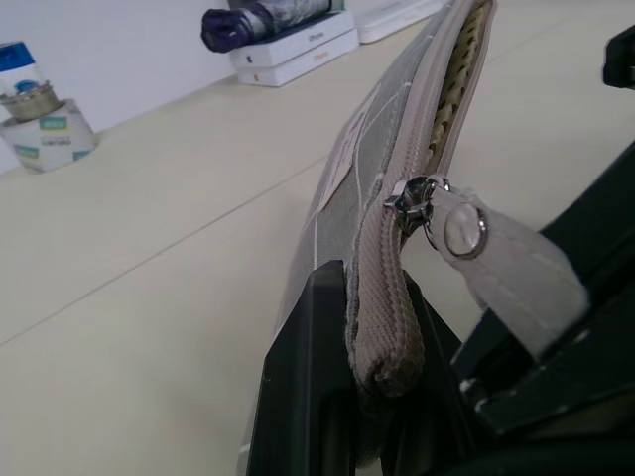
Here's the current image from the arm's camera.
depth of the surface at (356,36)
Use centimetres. 59.3 cm
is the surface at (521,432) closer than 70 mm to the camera Yep
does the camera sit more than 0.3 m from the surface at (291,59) Yep
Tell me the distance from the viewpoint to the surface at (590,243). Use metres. 0.051 m
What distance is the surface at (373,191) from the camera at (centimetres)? 9.2 cm
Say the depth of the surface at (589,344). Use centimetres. 4.8 cm
